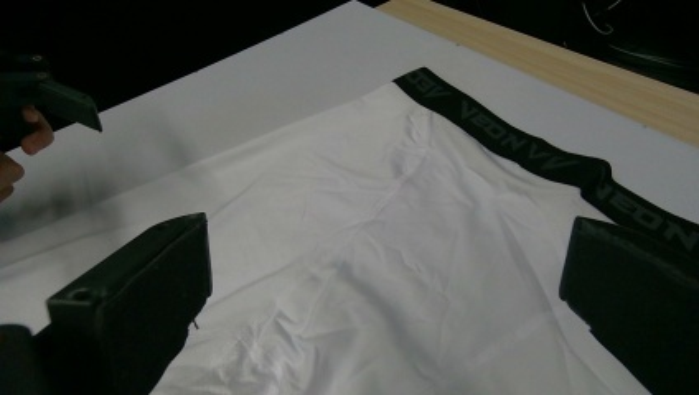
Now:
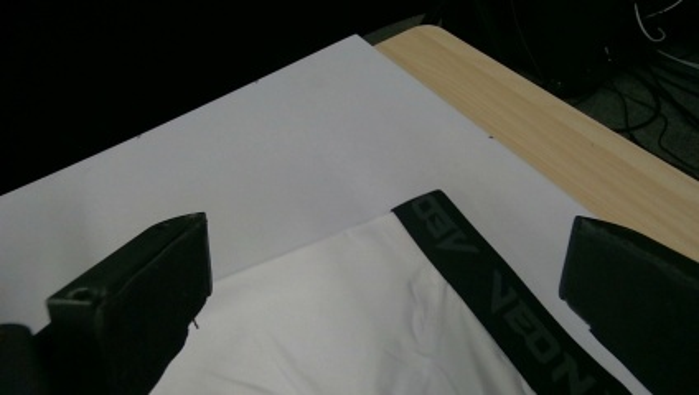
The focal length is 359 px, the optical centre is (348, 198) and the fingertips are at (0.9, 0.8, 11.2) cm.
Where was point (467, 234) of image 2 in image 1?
[443, 87]
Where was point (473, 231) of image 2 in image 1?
[447, 85]
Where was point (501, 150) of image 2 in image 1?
[467, 50]
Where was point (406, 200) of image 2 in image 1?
[401, 75]
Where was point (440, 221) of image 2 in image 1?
[425, 83]
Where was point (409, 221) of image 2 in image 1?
[404, 85]
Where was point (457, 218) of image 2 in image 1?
[437, 80]
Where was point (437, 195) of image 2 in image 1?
[423, 70]
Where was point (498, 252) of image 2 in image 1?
[465, 93]
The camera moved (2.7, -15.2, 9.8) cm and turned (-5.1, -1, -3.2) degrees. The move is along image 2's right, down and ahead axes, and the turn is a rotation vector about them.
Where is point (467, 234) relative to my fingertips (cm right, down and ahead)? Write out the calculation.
In image 1: (443, 87)
Lens distortion: small
With the camera's turn undone = (443, 87) rotated by (5.1, 1, 3.2) degrees = (460, 56)
Disparity in y = 56 - 234 = -178 px
Pixels from centre = 56 - 198 = -142 px
Depth = (focal length * move down - pixels from centre * move ahead) / disparity = (359 * (-15.2) - (-142) * 9.8) / (-178) = (-5456.8 - (-1391.6)) / (-178) = -4065.2 / (-178) = 22.8 cm
Right of the camera = (x - centre x) * depth / focal length = (467 - 348) * 22.8 / 359 = 7.6 cm
Down from the camera = (y - centre y) * depth / focal length = (234 - 198) * 22.8 / 359 = 2.3 cm
Offset = (right, down, depth) - fingertips = (7.6, 2.3, 22.8) - (0.9, 0.8, 11.2) = (6.7, 1.5, 11.6) cm
Between the fingers? no
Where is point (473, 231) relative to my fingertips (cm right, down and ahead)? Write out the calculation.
In image 1: (447, 85)
Lens distortion: small
With the camera's turn undone = (447, 85) rotated by (5.1, 1, 3.2) degrees = (464, 54)
Disparity in y = 54 - 231 = -177 px
Pixels from centre = 54 - 198 = -144 px
Depth = (focal length * move down - pixels from centre * move ahead) / disparity = (359 * (-15.2) - (-144) * 9.8) / (-177) = (-5456.8 - (-1411.2)) / (-177) = -4045.6 / (-177) = 22.9 cm
Right of the camera = (x - centre x) * depth / focal length = (473 - 348) * 22.9 / 359 = 8.0 cm
Down from the camera = (y - centre y) * depth / focal length = (231 - 198) * 22.9 / 359 = 2.1 cm
Offset = (right, down, depth) - fingertips = (8.0, 2.1, 22.9) - (0.9, 0.8, 11.2) = (7.1, 1.3, 11.7) cm
Between the fingers? no
